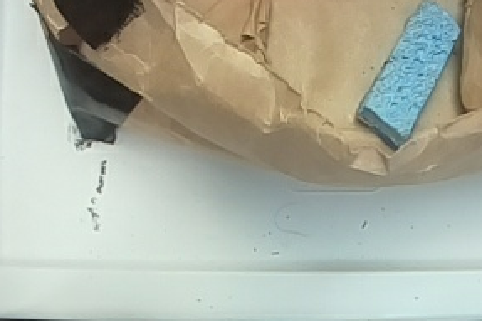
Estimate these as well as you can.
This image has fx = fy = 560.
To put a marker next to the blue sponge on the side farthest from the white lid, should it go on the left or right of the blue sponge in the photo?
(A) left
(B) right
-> (B) right
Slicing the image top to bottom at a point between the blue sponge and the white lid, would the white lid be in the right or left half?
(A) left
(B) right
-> (A) left
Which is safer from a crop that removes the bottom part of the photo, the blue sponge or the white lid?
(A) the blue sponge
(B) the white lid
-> (A) the blue sponge
